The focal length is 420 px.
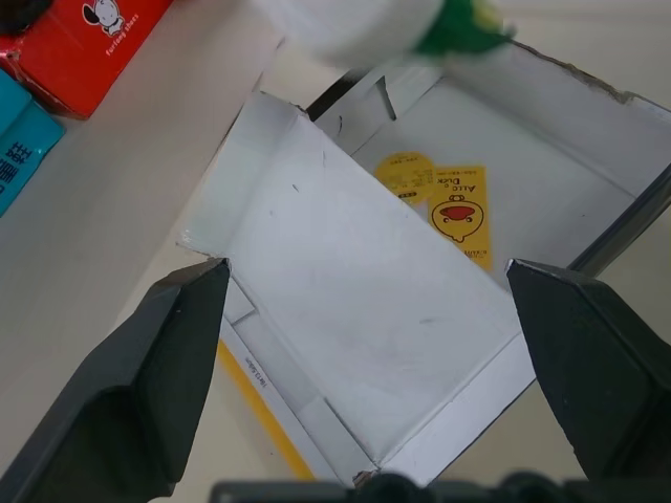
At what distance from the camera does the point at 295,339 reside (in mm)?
221

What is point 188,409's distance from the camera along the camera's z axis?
7.3 centimetres

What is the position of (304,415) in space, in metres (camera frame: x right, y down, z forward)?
(-0.015, 0.083, 0.208)

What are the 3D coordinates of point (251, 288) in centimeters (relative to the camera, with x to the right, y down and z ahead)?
(-4.9, 2.1, 24.3)

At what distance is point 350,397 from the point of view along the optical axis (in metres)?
0.202

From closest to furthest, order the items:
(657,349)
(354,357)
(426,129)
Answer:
(657,349) → (354,357) → (426,129)

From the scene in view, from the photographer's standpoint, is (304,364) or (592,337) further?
(304,364)

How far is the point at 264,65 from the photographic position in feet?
1.196

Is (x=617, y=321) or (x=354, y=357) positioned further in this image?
(x=354, y=357)

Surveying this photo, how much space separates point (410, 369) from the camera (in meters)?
0.187

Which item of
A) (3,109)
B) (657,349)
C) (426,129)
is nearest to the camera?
(657,349)

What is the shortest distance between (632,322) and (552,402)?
0.079ft

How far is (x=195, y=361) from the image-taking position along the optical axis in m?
0.077

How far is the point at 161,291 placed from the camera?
0.074 meters

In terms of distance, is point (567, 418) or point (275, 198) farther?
point (275, 198)

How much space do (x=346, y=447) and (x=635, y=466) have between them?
0.503ft

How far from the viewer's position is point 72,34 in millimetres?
383

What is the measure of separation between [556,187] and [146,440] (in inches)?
9.08

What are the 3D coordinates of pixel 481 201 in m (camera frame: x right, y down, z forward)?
(0.083, -0.029, 0.234)

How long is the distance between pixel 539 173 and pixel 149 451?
23.4 centimetres

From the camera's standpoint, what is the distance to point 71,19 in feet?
1.242

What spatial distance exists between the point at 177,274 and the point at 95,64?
42.8cm

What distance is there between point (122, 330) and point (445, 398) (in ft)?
0.473
